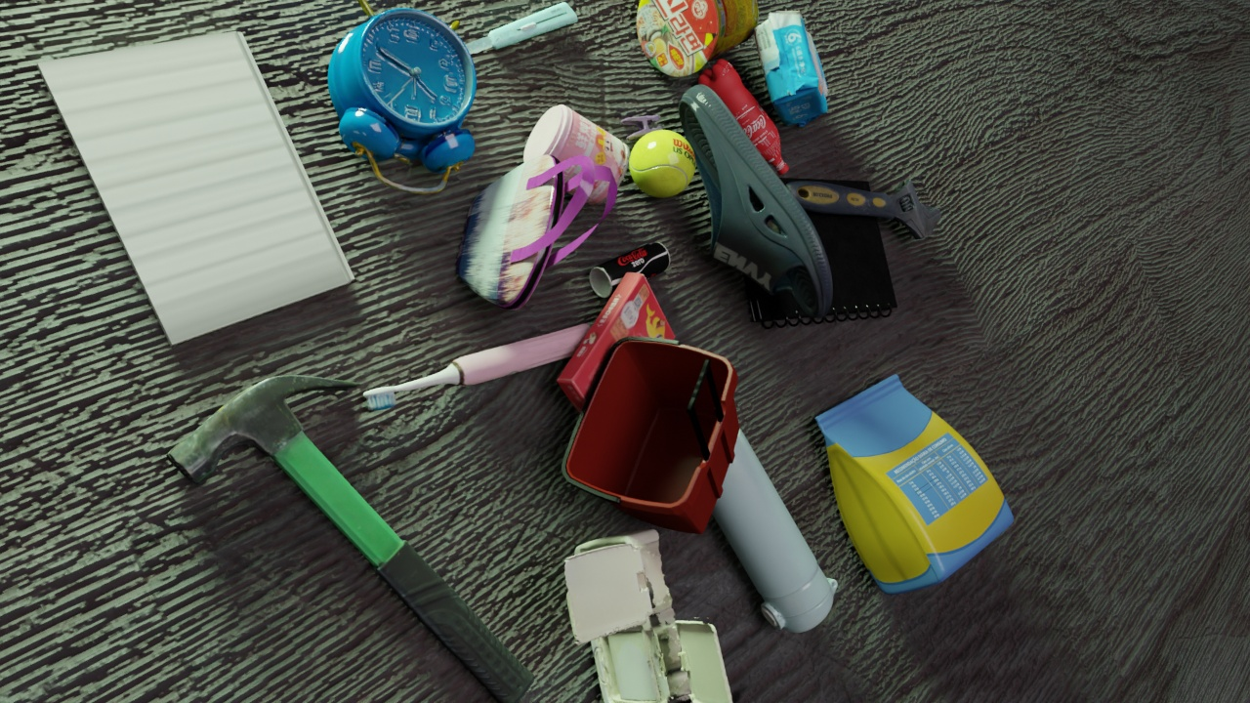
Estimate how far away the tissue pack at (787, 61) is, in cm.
99.2
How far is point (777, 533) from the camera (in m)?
0.835
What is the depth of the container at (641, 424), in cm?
73.6
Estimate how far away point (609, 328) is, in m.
0.805
